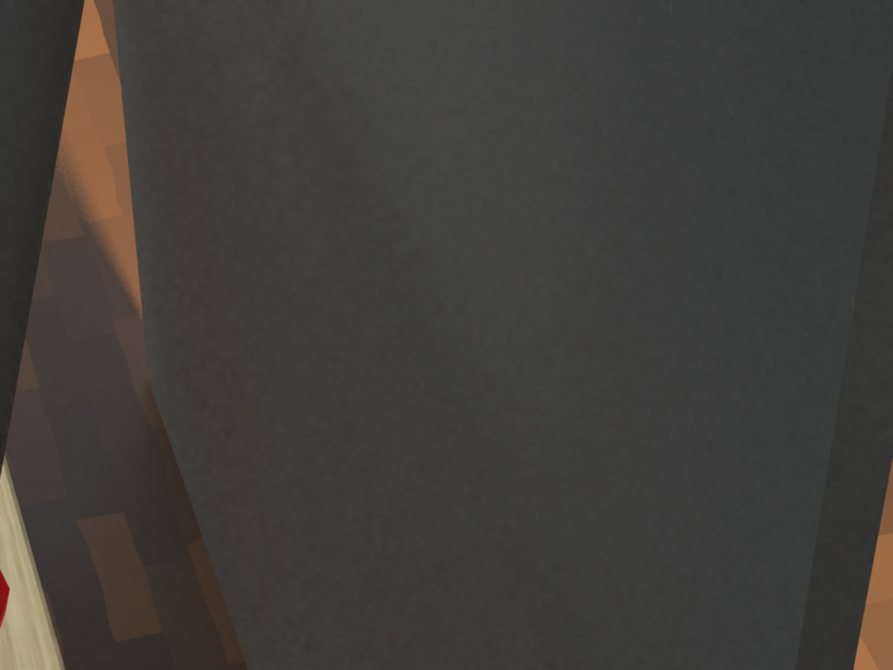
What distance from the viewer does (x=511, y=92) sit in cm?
98.4

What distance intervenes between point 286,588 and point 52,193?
0.741 m

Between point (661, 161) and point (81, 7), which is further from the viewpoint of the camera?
point (661, 161)

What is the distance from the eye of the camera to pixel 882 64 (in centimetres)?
65.8

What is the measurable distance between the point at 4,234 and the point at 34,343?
155.7cm

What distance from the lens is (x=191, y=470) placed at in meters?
2.081

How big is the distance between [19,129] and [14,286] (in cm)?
6.2

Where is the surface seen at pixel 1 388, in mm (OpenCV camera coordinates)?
(-125, 15, 764)

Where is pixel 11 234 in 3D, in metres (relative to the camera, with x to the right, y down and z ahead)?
(-0.114, -0.027, 0.713)

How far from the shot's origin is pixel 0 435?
2.566 feet

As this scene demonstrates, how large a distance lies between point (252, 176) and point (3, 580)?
68.0 cm

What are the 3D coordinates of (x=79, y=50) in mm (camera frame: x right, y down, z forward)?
(-342, -265, 2529)

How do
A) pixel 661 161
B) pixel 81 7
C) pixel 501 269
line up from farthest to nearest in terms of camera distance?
pixel 501 269 > pixel 661 161 > pixel 81 7

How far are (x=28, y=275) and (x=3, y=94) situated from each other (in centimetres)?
7.6

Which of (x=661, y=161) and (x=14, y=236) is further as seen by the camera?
(x=661, y=161)

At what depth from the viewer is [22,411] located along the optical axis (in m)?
2.197

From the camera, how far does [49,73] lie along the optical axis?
2.222ft

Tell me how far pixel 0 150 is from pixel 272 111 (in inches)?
29.87

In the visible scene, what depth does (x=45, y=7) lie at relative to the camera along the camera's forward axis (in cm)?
65.7

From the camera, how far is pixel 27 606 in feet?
3.654

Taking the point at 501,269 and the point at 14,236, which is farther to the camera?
the point at 501,269

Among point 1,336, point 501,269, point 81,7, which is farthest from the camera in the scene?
point 501,269

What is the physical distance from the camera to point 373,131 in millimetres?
1216
